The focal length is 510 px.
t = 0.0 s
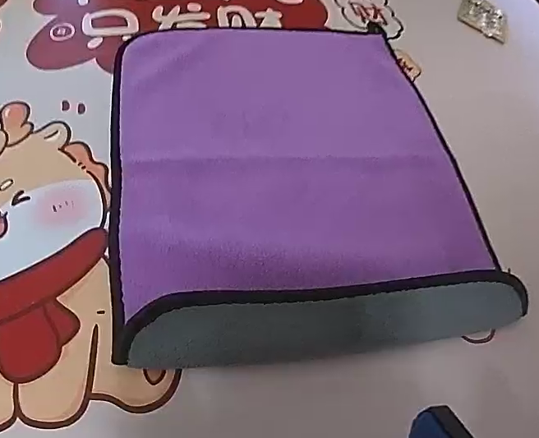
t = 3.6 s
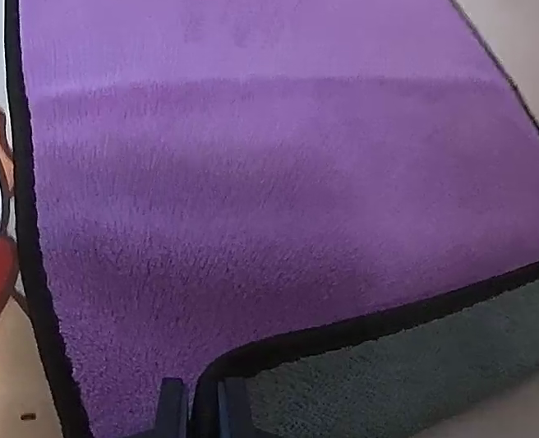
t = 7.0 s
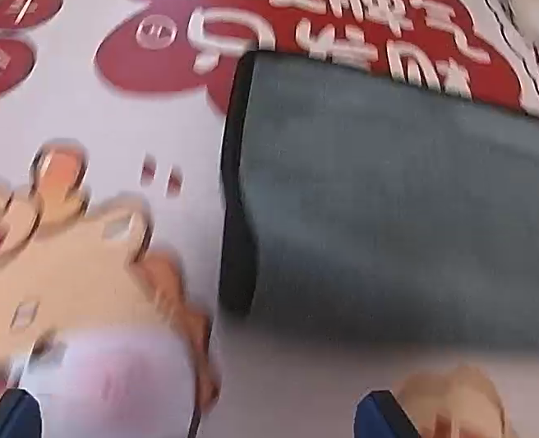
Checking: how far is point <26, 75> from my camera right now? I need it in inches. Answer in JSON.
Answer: {"value_in": 10.5}
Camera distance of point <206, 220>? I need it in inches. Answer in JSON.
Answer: {"value_in": 9.3}
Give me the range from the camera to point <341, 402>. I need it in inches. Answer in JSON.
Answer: {"value_in": 8.0}
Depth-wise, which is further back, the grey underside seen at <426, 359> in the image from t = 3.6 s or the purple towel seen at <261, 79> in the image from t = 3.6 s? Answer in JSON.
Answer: {"value": "purple towel"}
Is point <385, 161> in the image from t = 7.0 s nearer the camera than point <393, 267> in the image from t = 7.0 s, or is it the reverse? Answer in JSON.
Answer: {"value": "point <393, 267> in the image from t = 7.0 s"}
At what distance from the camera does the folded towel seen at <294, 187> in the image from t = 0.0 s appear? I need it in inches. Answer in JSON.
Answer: {"value_in": 15.0}
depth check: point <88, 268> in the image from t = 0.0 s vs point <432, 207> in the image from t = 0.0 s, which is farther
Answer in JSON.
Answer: {"value": "point <432, 207> in the image from t = 0.0 s"}
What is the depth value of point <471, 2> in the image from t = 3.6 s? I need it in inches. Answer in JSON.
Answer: {"value_in": 14.0}
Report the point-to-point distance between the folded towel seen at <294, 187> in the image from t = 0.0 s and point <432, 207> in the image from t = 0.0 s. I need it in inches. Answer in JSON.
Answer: {"value_in": 4.6}
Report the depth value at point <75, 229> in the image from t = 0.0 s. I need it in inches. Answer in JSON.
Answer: {"value_in": 13.0}
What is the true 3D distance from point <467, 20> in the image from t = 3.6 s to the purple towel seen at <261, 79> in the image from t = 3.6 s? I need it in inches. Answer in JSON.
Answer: {"value_in": 7.8}
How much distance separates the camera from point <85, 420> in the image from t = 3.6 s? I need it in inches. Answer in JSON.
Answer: {"value_in": 5.2}
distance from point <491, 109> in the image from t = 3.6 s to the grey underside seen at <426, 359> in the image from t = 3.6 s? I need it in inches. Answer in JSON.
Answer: {"value_in": 7.0}
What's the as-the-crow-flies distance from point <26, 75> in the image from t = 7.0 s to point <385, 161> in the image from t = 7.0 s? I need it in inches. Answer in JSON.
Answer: {"value_in": 8.3}
